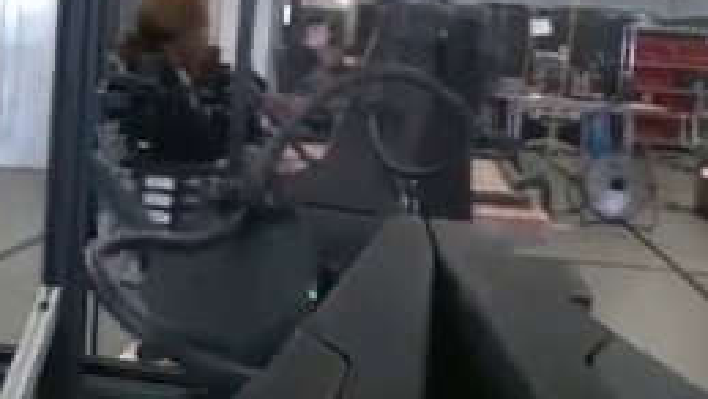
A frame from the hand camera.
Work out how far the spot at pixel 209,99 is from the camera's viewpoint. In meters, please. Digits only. 2.41
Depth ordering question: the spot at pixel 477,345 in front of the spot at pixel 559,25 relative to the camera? yes
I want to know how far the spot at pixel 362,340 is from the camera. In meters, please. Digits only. 0.07
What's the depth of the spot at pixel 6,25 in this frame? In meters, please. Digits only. 4.65
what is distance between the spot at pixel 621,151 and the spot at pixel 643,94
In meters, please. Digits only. 0.35
